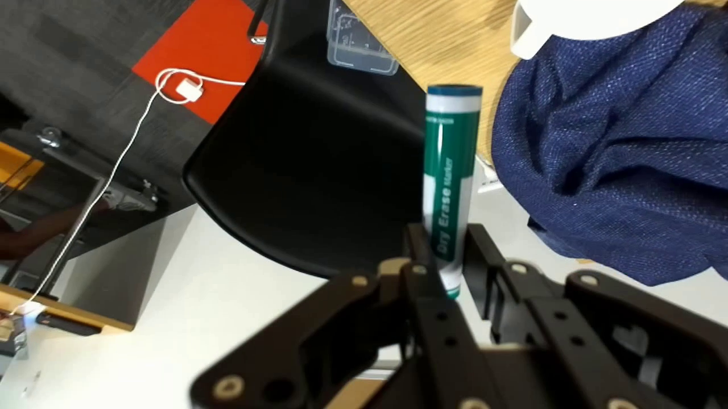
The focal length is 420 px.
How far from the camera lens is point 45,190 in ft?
7.474

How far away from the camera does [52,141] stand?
177.0 centimetres

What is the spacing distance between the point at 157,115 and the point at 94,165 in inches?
21.39

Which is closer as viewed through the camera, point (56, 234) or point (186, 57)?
point (186, 57)

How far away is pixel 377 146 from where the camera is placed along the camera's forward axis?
791 millimetres

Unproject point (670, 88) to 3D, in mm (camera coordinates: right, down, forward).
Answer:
(214, -83, 295)

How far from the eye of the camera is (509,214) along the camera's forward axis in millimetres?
845

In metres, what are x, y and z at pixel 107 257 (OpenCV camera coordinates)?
(-1.555, 0.313, 2.499)

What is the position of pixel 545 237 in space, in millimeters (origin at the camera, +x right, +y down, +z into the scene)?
(258, 46, 604)

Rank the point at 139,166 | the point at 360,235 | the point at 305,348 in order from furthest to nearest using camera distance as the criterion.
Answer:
1. the point at 139,166
2. the point at 360,235
3. the point at 305,348

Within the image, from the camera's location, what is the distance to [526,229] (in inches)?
31.68

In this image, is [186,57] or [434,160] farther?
[186,57]

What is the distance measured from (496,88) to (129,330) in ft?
6.165

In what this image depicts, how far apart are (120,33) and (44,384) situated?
1.875 meters

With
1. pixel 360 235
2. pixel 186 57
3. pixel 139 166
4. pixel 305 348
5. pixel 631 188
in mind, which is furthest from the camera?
pixel 139 166

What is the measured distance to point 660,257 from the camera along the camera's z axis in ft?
1.495

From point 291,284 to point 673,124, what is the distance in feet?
3.476

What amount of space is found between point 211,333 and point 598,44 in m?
1.383

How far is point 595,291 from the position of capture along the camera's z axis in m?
0.114

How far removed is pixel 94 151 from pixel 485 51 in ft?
6.743

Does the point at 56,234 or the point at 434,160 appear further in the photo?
the point at 56,234

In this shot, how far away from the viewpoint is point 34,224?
6.463ft

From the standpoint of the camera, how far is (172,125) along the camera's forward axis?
165.0 cm
